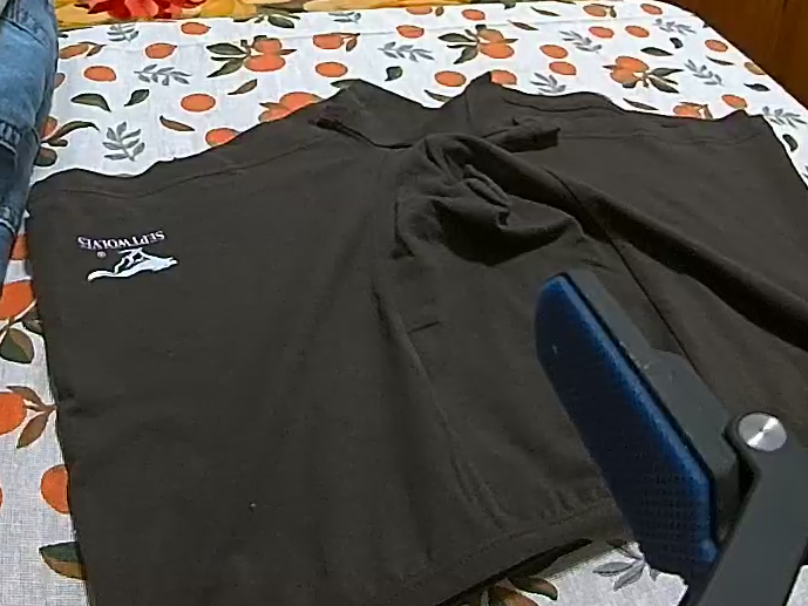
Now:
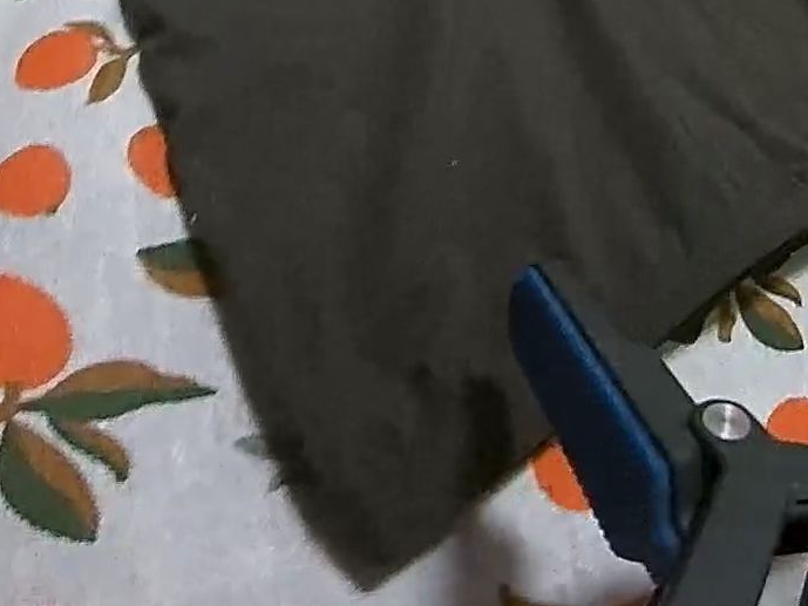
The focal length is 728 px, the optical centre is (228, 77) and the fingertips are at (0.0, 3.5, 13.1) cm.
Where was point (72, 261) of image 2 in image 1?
out of view
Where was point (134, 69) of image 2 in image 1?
[52, 423]
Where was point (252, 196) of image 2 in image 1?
[119, 516]
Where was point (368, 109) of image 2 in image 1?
[211, 456]
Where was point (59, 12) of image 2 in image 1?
[5, 375]
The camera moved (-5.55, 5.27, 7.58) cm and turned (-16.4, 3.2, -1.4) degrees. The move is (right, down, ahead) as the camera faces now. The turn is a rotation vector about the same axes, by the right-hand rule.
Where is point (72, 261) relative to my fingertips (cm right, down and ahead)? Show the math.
Match in image 1: out of view, so can't triangulate
Estimated depth ≈ 14.2 cm
Right of the camera ≈ -3.2 cm
Down from the camera ≈ 3.7 cm
From the fingertips = (right, down, depth) - fingertips = (-3.2, 3.7, 14.2) - (0.0, 3.5, 13.1) = (-3.2, 0.2, 1.1) cm
Would the fingertips close on that exact spot? maybe
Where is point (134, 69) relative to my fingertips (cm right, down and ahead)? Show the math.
Match in image 1: (52, 423)
Lens distortion: too large to triangulate
Estimated depth ≈ 17.9 cm
Right of the camera = (x - centre x) × depth / focal length = (134 - 228) × 17.9 / 728 = -2.3 cm
Down from the camera = (y - centre y) × depth / focal length = (69 - 77) × 17.9 / 728 = -0.2 cm
From the fingertips = (right, down, depth) - fingertips = (-2.3, -0.2, 17.9) - (0.0, 3.5, 13.1) = (-2.3, -3.7, 4.8) cm
Would the fingertips close on that exact spot? no
